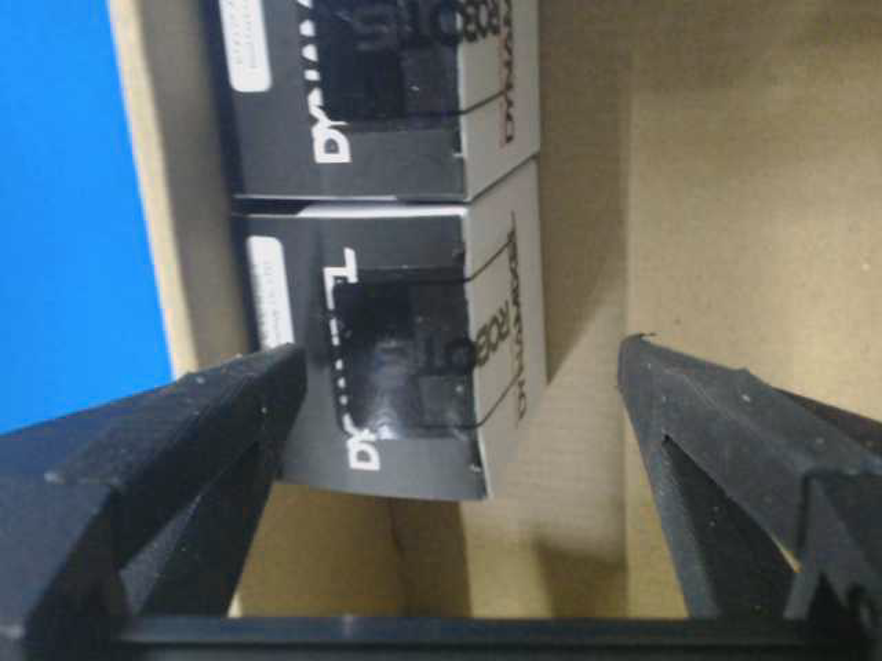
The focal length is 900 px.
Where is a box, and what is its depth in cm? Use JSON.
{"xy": [360, 99], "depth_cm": 16.2}
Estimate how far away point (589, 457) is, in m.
0.220
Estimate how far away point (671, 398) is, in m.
0.133
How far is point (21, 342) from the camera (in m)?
0.272
